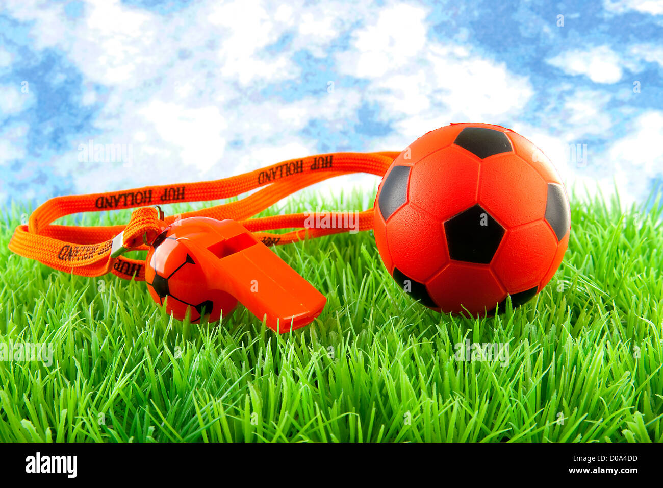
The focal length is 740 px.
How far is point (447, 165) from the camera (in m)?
0.23
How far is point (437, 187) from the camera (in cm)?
23.3
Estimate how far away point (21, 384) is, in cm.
22.0
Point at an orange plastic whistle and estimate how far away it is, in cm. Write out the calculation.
Pixel: (226, 275)
Edge pixels: (149, 250), (323, 306)
Size in pixels = sqrt((323 - 149)^2 + (306 - 250)^2) = 183 px
True size ≈ 6.0 cm
Depth = focal length * true size / size in pixels = 740 * 6.0 / 183 = 24.3 cm
